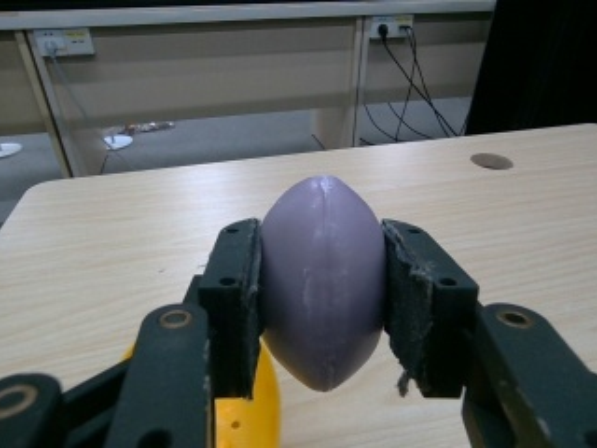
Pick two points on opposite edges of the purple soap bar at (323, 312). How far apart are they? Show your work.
Physical size: about 4.7 cm
Edges: (323, 176), (323, 389)
Apparent size = 389 - 176 = 213 px
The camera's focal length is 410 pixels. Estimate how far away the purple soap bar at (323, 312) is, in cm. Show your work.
Depth = focal length * physical size / apparent size = 410 * 4.7 / 213 = 9.0 cm
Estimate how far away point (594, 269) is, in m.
0.33
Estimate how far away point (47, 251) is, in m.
0.35
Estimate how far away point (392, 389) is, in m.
0.23
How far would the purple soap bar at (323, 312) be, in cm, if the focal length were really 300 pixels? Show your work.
Depth = focal length * physical size / apparent size = 300 * 4.7 / 213 = 6.6 cm
